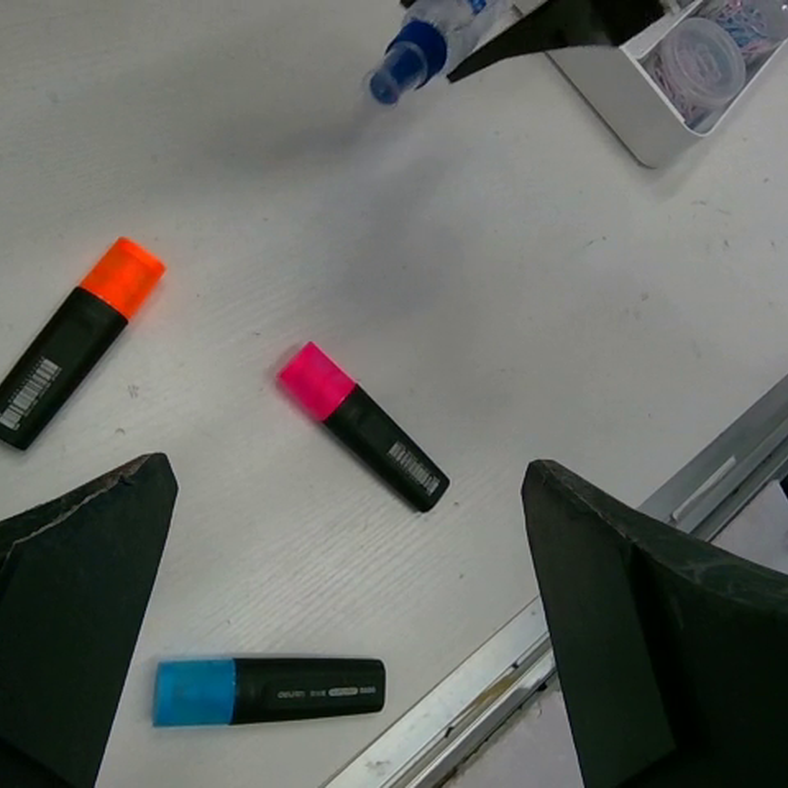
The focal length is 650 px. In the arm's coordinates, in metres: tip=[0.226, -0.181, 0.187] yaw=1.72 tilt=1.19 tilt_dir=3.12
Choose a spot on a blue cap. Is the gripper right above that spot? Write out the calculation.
Blue cap: at (192, 690)
Where the gripper would land: (220, 525)
Error right in the picture ≈ -0.010 m
Error up in the picture ≈ -0.069 m
Picture right, in the arm's axes = (cos(yaw), sin(yaw)) = (cos(1.72), sin(1.72)) = (-0.149, 0.989)
Picture up, in the arm's axes = (-sin(yaw), cos(yaw)) = (-0.989, -0.149)
Move = error right * picture right + error up * picture up = -0.010 * (-0.149, 0.989) + (-0.069) * (-0.989, -0.149) = (0.070, 0.000) m
Goal = tip + move = (0.226, -0.181) + (0.070, 0.000) = (0.296, -0.181) m
Length of the move = sqrt(0.070^2 + 0.000^2) = 0.070 m
Lined up (within 0.02 m)? 0.070 >= 0.02, so no
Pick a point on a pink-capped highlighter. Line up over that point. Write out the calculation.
Pink-capped highlighter: at (335, 401)
Where the gripper would land: (220, 525)
Error right in the picture ≈ 0.049 m
Error up in the picture ≈ 0.060 m
Picture right, in the arm's axes = (cos(yaw), sin(yaw)) = (cos(1.72), sin(1.72)) = (-0.149, 0.989)
Picture up, in the arm's axes = (-sin(yaw), cos(yaw)) = (-0.989, -0.149)
Move = error right * picture right + error up * picture up = 0.049 * (-0.149, 0.989) + 0.060 * (-0.989, -0.149) = (-0.067, 0.040) m
Goal = tip + move = (0.226, -0.181) + (-0.067, 0.040) = (0.159, -0.141) m
Length of the move = sqrt((-0.067)^2 + 0.040^2) = 0.078 m
Already lined up (within 0.02 m)? 0.078 >= 0.02, so no
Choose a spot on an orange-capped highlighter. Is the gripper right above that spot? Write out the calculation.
Orange-capped highlighter: at (120, 283)
Where the gripper would land: (220, 525)
Error right in the picture ≈ -0.055 m
Error up in the picture ≈ 0.104 m
Picture right, in the arm's axes = (cos(yaw), sin(yaw)) = (cos(1.72), sin(1.72)) = (-0.149, 0.989)
Picture up, in the arm's axes = (-sin(yaw), cos(yaw)) = (-0.989, -0.149)
Move = error right * picture right + error up * picture up = -0.055 * (-0.149, 0.989) + 0.104 * (-0.989, -0.149) = (-0.095, -0.070) m
Goal = tip + move = (0.226, -0.181) + (-0.095, -0.070) = (0.131, -0.251) m
Length of the move = sqrt((-0.095)^2 + (-0.070)^2) = 0.118 m
Lined up (within 0.02 m)? 0.118 >= 0.02, so no
